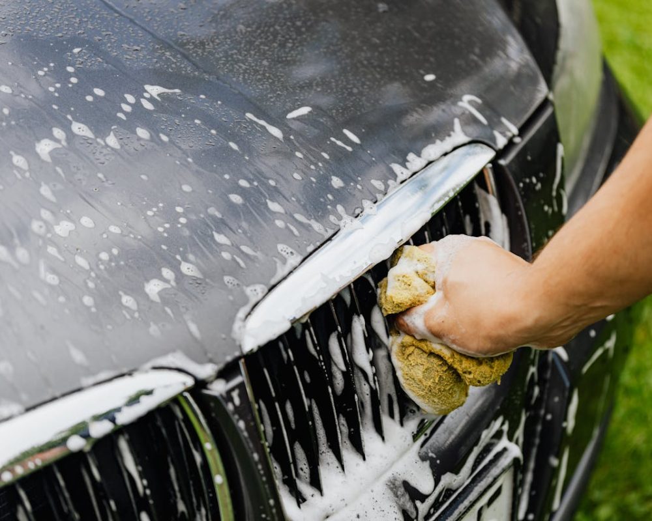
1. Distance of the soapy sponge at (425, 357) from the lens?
approximately 112.1 cm
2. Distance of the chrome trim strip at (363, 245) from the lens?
approximately 108.1 cm
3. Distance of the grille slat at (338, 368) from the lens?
approximately 111.2 cm
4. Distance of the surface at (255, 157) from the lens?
approximately 110.2 cm
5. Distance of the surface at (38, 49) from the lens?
approximately 111.1 cm
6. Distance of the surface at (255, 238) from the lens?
approximately 106.0 cm
